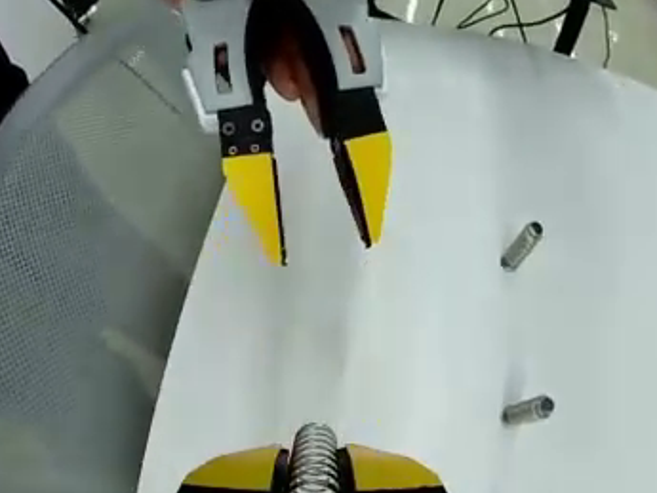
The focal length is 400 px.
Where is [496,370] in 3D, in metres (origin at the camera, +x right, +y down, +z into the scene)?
(0.126, 0.090, 0.273)

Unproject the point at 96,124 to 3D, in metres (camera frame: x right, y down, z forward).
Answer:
(-0.187, -0.103, 0.280)

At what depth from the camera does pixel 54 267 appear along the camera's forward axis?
0.828 ft

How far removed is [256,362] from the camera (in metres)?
0.281

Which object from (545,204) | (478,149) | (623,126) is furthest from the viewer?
(623,126)

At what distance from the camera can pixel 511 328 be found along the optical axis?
0.289m

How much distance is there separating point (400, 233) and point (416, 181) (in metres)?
0.059

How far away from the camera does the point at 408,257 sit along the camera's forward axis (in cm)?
32.1

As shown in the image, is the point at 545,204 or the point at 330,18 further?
the point at 545,204

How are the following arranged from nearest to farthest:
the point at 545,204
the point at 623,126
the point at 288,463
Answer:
the point at 288,463
the point at 545,204
the point at 623,126

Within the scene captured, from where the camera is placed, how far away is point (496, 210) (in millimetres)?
344

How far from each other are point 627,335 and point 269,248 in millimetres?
321

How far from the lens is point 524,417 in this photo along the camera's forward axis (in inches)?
8.73

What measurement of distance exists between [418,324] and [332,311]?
65 mm

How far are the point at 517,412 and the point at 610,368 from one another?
11.7 cm

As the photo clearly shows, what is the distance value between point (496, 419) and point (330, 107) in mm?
236

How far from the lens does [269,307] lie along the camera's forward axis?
0.302 meters

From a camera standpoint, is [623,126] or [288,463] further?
[623,126]

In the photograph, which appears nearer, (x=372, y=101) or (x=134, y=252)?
(x=372, y=101)

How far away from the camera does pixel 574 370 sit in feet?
0.882

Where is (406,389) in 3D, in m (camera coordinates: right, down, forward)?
(0.056, 0.100, 0.269)

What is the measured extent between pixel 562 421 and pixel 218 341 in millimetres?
274

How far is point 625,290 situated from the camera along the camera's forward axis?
0.301 m
